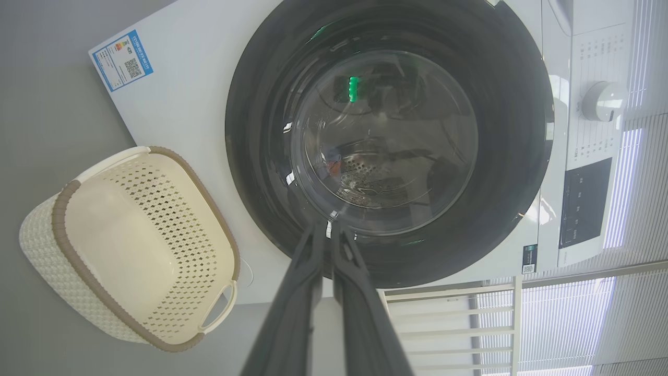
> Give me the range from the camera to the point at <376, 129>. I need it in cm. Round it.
~44 centimeters.
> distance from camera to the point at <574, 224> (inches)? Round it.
~17 inches.
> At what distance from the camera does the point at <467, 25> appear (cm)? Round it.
~31 centimeters.
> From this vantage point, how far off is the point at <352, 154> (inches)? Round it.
~18 inches.
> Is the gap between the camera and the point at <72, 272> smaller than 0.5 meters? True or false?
True.
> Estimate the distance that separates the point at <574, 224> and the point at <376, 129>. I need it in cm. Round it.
~38 centimeters.
